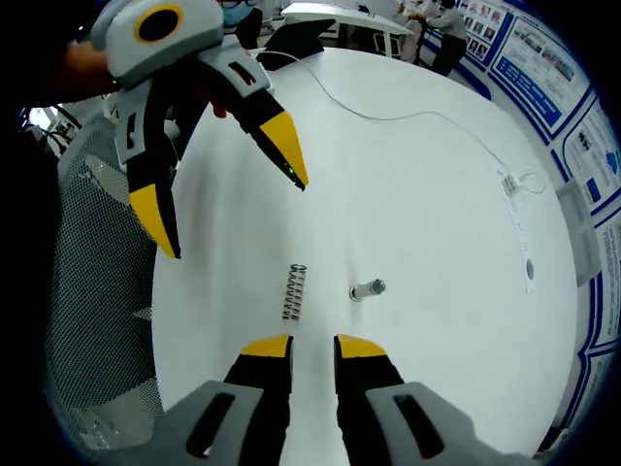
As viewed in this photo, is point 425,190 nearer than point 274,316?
No

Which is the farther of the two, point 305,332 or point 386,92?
point 386,92

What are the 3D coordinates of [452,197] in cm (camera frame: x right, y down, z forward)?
(20.0, -6.1, 24.3)

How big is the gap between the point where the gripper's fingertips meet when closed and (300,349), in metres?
0.062

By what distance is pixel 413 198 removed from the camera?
0.235m

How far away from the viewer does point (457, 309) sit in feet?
0.625

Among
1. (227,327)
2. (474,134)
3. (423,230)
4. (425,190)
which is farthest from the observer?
(474,134)

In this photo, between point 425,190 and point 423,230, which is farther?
point 425,190

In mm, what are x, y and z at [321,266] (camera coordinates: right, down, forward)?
(7, 26, 199)

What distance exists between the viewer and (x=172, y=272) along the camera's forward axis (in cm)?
18.4

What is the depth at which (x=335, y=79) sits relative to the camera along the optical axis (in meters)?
0.328

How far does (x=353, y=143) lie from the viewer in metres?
0.259

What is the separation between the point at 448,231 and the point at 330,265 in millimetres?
163

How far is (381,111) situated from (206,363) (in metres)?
0.440

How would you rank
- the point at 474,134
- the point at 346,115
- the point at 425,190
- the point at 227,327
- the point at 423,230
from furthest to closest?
the point at 474,134, the point at 346,115, the point at 425,190, the point at 423,230, the point at 227,327

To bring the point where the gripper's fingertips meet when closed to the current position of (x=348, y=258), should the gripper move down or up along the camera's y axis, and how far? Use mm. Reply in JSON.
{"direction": "up", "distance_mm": 43}

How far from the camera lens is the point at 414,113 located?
308mm

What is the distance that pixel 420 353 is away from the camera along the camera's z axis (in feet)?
0.566

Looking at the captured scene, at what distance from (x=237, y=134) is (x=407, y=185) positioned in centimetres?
24.6

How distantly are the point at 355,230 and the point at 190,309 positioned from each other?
192 millimetres

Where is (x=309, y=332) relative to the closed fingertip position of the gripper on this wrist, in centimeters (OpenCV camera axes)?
(-0.9, 2.4, 5.1)

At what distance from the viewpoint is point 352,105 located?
294 millimetres

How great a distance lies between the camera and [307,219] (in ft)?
0.703

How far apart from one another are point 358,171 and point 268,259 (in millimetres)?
152

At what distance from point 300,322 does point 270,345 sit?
9.7 cm

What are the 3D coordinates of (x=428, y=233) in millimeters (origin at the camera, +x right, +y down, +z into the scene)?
(137, -8, 220)

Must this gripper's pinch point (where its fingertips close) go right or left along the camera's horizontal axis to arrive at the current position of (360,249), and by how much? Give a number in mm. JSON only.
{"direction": "right", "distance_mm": 43}
